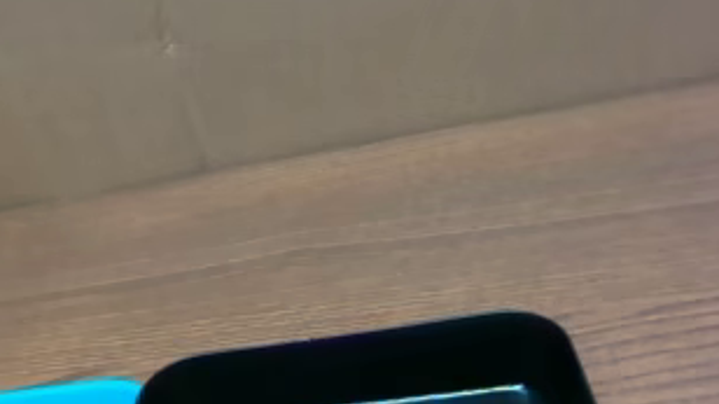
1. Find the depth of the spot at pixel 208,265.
I'd say 0.509 m.
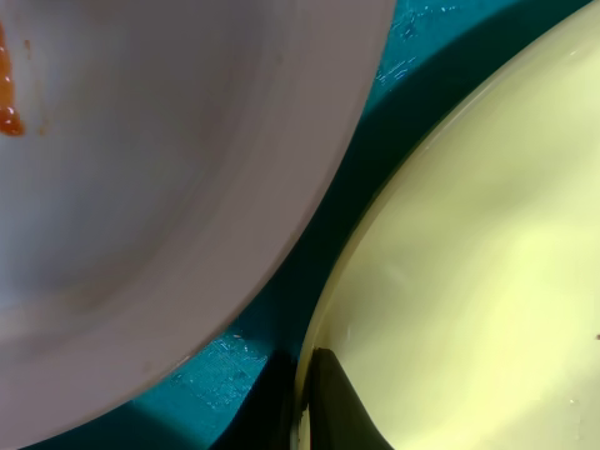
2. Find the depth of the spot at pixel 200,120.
I'd say 0.072 m.
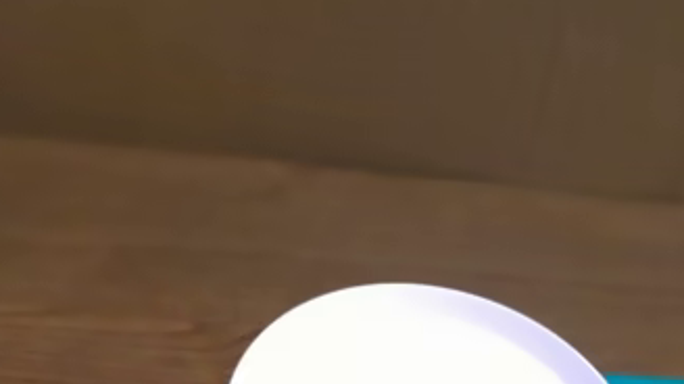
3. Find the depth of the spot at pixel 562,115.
I'd say 0.592 m.
